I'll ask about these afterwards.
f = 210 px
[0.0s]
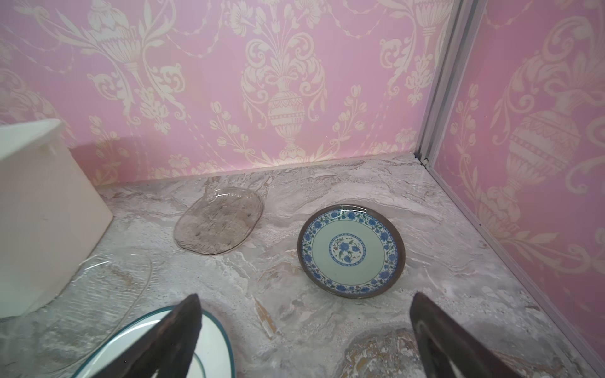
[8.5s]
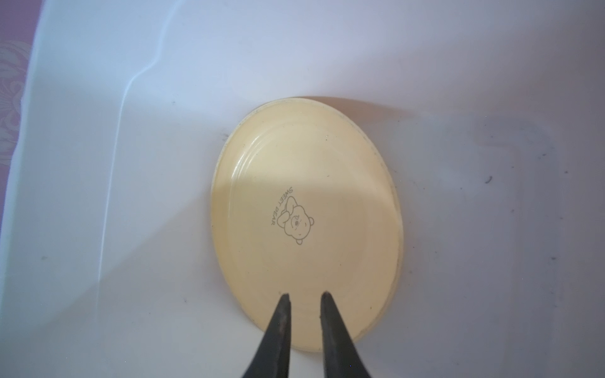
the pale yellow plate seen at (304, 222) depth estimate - 19.4 centimeters
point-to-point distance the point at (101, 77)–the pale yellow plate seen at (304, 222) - 20.0 centimeters
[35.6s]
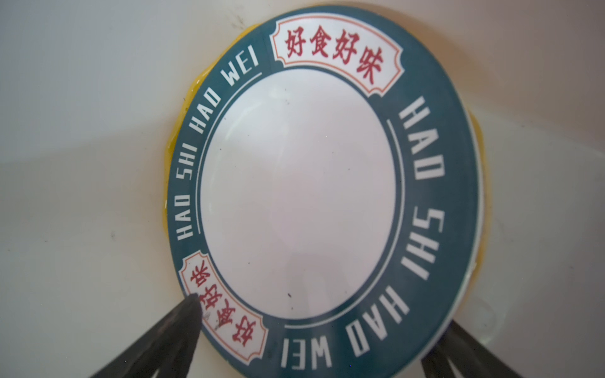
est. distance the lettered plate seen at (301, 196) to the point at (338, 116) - 4.5 centimeters
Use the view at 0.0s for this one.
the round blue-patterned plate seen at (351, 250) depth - 31.7 centimeters
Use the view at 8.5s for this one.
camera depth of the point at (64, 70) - 15.7 centimeters
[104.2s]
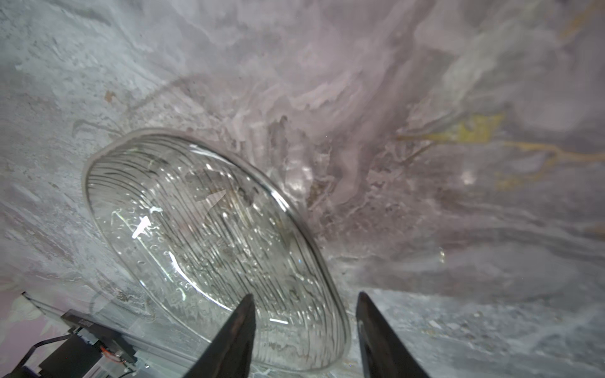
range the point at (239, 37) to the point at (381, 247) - 9.0 centimeters
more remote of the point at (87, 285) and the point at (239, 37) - The point at (87, 285)
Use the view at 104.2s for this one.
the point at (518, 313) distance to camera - 8.2 centimeters
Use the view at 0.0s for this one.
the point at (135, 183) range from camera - 51.5 centimeters
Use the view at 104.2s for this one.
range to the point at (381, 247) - 8.9 centimeters
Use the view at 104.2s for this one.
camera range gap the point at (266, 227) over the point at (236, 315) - 2.9 centimeters
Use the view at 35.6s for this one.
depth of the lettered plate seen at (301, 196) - 12.1 centimeters
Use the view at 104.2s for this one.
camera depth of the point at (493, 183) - 6.4 centimeters
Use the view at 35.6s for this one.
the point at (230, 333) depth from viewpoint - 12.6 centimeters
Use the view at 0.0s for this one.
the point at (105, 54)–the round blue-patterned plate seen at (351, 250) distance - 53.9 centimeters
